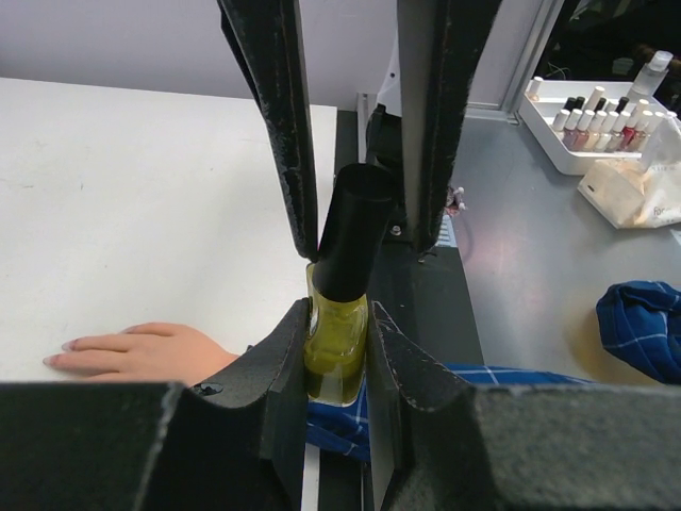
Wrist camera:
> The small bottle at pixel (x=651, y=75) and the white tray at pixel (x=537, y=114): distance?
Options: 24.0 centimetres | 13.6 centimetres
24.0 centimetres
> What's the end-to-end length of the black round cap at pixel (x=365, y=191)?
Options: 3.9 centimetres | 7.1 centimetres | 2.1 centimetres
3.9 centimetres
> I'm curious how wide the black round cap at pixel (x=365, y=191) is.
1.5 centimetres
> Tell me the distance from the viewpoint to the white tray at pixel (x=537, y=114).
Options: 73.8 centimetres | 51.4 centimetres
73.8 centimetres
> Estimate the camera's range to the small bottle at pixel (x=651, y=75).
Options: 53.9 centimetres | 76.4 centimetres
76.4 centimetres
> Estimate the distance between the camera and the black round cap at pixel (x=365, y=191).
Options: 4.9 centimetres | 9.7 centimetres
9.7 centimetres
